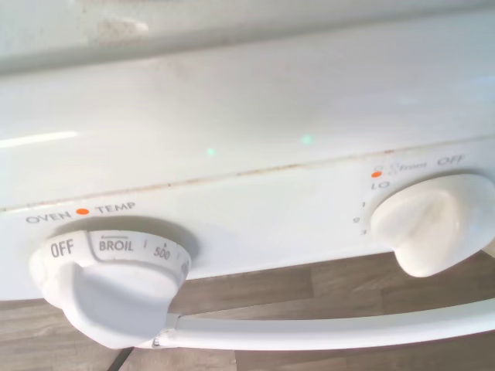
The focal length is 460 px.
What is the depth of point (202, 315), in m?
1.043
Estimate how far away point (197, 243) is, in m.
0.194
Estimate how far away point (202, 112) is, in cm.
13.7
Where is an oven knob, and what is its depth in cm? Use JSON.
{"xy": [105, 297], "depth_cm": 16.6}
